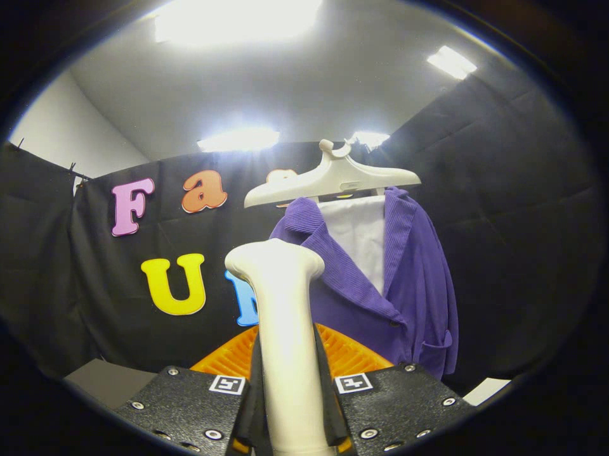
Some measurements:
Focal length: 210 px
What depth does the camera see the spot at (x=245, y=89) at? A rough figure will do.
1790 millimeters.
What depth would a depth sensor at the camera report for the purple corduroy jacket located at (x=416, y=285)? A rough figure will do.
329 millimeters.
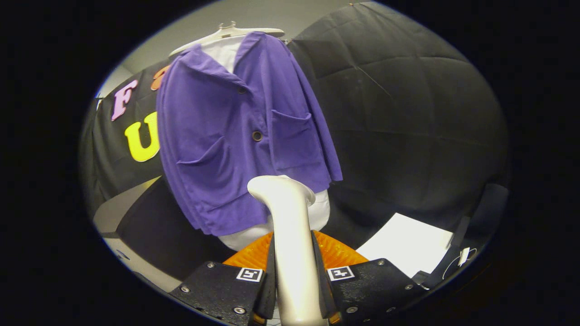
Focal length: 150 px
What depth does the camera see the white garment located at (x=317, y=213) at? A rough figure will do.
378 millimeters.
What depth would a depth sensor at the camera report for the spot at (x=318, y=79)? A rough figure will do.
743 millimeters.
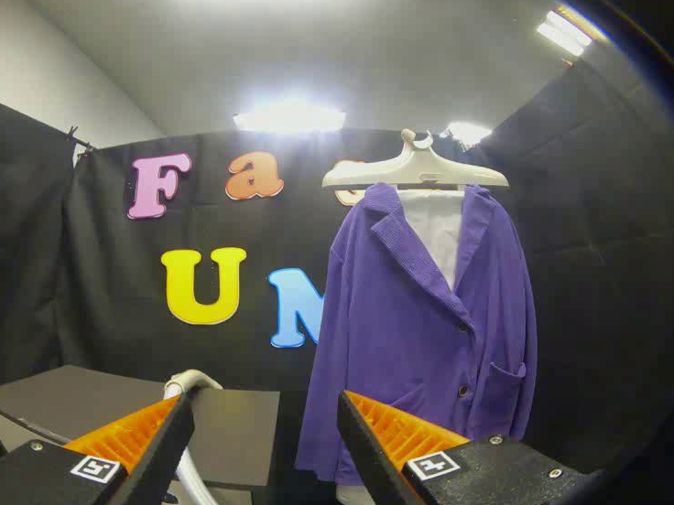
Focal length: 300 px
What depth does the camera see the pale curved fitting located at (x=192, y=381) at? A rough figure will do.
464 millimeters.
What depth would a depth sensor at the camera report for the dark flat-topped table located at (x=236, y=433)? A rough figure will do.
333 millimeters.
